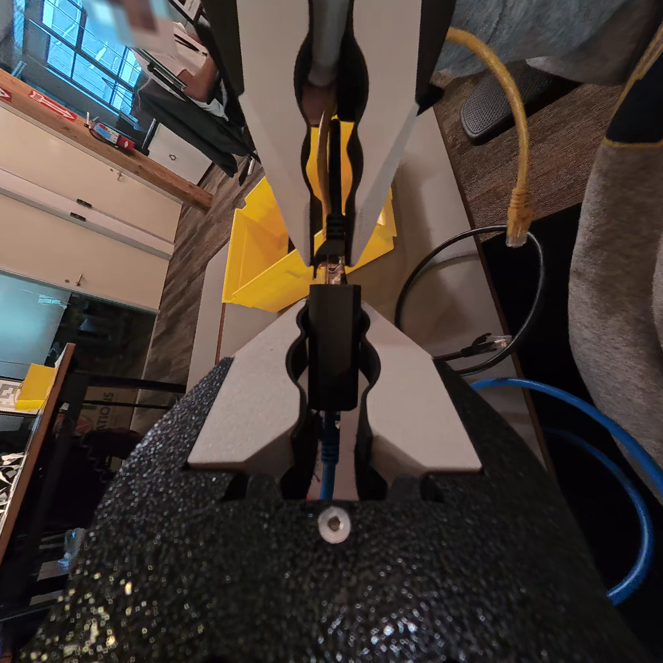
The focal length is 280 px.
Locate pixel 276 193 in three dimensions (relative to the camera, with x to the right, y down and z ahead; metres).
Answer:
(-0.022, -0.056, 0.112)

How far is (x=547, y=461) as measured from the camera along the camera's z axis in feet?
0.709

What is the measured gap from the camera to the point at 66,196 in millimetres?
3562

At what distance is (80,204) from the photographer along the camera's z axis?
3636 millimetres

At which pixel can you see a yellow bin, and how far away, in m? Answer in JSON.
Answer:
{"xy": [258, 258], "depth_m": 0.549}

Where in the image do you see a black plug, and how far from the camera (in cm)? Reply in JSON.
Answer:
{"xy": [491, 342], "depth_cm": 25.6}

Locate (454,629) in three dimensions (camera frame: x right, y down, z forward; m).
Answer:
(0.017, 0.042, 0.039)

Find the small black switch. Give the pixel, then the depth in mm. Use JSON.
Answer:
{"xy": [334, 344], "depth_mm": 111}

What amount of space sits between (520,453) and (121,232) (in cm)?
503.3

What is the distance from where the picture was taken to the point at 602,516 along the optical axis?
0.734 ft

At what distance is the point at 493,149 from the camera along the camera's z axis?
3.411 feet

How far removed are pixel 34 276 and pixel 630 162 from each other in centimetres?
463.6

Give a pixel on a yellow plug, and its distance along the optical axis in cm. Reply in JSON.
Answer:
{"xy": [518, 222], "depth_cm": 18.7}

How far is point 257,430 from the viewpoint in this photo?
71 mm

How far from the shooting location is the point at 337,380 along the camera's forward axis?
0.112 metres

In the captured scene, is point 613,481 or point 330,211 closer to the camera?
point 330,211

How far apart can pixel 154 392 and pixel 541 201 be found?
3.674m

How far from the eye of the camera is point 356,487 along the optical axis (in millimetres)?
306

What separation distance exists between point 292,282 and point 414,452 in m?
0.386

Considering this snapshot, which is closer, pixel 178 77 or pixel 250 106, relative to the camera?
pixel 250 106

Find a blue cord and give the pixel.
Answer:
[328,444]

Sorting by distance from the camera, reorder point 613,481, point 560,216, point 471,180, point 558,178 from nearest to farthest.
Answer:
point 613,481, point 560,216, point 558,178, point 471,180
